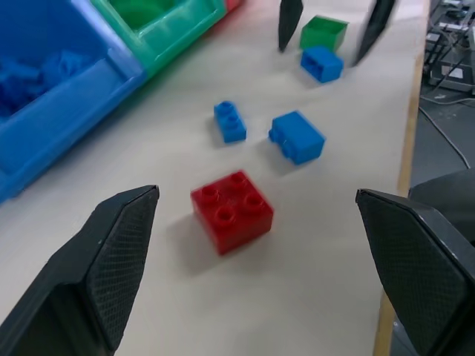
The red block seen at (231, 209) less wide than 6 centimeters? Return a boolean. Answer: True
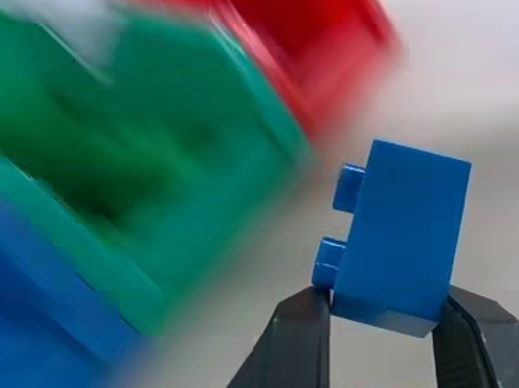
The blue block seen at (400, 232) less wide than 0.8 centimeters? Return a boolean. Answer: False
